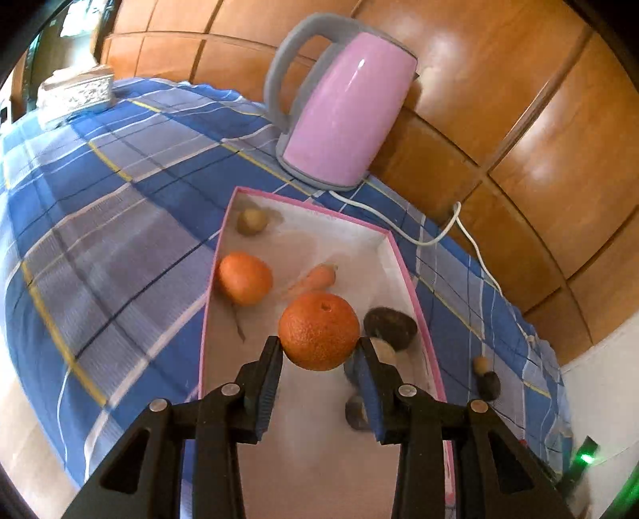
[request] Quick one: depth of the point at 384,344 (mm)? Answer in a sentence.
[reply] Measured from the camera, the point at 384,344 is 180 mm away.
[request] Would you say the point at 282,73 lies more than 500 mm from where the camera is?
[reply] No.
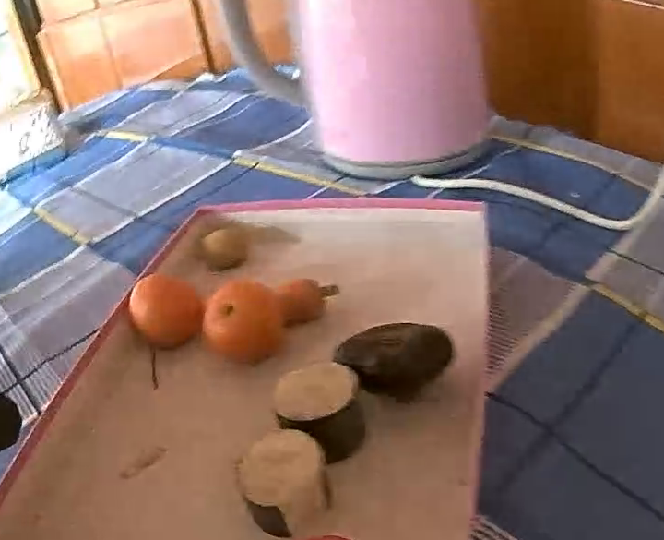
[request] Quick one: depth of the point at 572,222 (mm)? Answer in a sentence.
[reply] Measured from the camera, the point at 572,222 is 355 mm away.
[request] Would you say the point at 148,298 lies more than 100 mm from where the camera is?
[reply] Yes.
